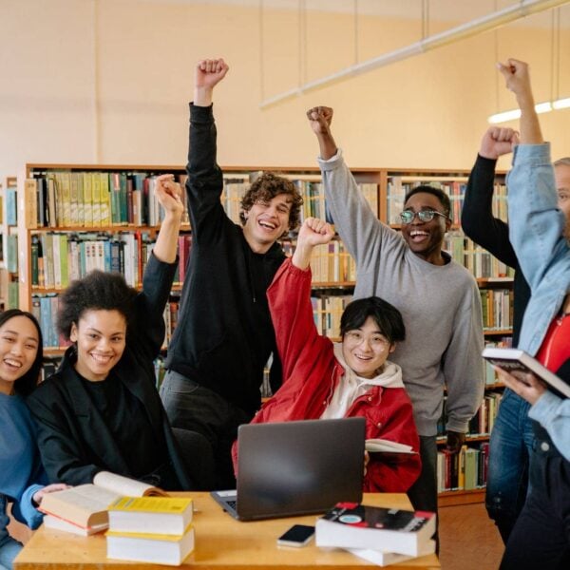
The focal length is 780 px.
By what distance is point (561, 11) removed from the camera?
23.1ft

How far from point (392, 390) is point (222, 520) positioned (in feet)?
2.44

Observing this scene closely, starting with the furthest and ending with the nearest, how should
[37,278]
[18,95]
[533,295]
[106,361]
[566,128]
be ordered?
[566,128] → [18,95] → [37,278] → [106,361] → [533,295]

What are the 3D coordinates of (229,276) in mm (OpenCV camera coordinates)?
(-191, -28, 2689)

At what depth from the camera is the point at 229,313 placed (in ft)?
8.77

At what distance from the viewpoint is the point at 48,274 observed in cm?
491

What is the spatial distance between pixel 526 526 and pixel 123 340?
1.30 m

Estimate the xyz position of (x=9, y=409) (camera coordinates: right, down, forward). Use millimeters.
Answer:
(-838, 379, 2371)

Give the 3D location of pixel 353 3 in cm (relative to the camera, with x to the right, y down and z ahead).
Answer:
(58, -239, 662)

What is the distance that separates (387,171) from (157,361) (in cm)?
201

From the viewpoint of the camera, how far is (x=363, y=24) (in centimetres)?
682

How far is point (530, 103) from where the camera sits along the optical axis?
2.01 meters

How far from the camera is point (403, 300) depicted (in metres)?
2.64

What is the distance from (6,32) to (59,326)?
14.3 feet

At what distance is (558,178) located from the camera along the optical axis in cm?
235

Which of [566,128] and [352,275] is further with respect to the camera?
[566,128]

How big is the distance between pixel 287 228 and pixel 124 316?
737mm

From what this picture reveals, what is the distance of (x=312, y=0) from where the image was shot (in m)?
6.58

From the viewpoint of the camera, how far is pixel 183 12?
6395 mm

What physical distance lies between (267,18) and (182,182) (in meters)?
2.26

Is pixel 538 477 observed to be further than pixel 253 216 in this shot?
No

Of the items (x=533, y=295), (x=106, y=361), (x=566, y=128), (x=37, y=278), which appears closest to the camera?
(x=533, y=295)

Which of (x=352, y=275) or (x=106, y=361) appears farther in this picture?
(x=352, y=275)
